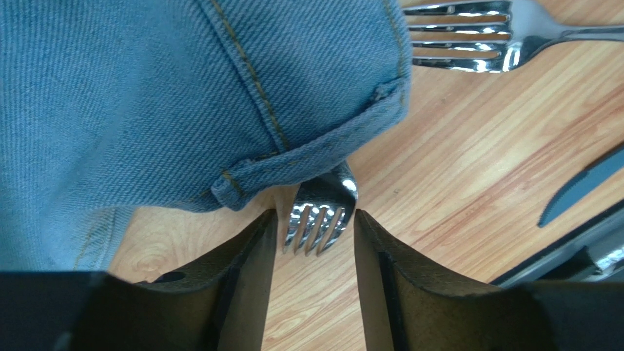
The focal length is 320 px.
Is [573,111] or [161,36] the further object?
[573,111]

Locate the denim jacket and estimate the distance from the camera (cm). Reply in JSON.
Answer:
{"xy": [183, 95], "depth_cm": 7.4}

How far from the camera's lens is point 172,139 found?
0.079 metres

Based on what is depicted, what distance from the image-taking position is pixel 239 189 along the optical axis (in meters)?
0.083

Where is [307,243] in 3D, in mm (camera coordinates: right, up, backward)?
(-4, -32, -156)

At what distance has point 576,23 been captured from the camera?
0.399ft

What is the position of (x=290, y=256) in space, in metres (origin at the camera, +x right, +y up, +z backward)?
(-0.014, -0.041, -0.168)

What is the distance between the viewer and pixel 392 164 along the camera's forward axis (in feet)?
0.477

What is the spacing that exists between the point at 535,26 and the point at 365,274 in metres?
0.106

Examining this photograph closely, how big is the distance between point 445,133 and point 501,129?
1.05 inches

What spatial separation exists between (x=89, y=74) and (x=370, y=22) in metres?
0.073

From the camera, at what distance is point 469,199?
16.2cm

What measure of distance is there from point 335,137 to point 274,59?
0.082 feet

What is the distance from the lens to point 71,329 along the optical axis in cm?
3.0

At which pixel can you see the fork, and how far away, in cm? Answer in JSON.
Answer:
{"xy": [320, 225], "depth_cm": 14.4}

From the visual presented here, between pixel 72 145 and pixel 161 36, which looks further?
pixel 72 145

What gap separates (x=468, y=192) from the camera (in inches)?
6.27

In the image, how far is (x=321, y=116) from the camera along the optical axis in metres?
0.081

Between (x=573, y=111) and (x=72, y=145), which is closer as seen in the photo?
(x=72, y=145)
